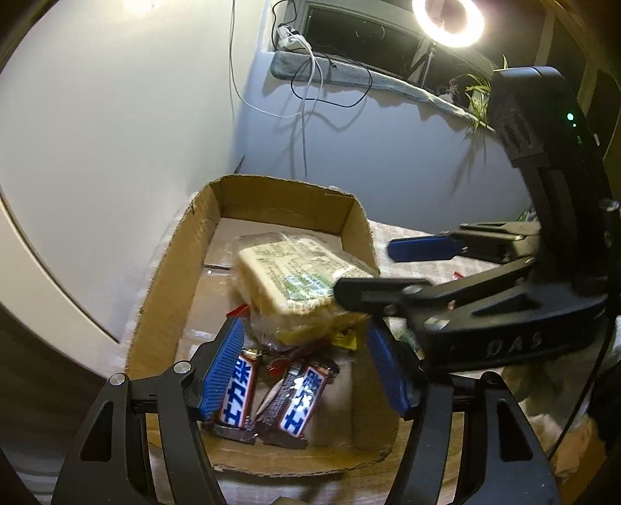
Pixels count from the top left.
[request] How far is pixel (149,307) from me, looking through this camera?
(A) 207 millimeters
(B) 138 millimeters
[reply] B
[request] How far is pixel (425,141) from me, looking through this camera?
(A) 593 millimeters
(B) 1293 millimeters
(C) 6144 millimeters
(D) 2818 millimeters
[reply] A
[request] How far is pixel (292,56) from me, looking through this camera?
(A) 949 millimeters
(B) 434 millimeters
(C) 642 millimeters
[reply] B
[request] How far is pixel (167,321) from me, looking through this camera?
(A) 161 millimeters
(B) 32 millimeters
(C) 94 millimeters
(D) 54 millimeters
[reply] A
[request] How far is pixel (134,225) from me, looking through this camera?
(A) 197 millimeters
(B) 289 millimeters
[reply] A
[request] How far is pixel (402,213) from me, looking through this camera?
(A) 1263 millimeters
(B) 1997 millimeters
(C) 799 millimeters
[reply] C
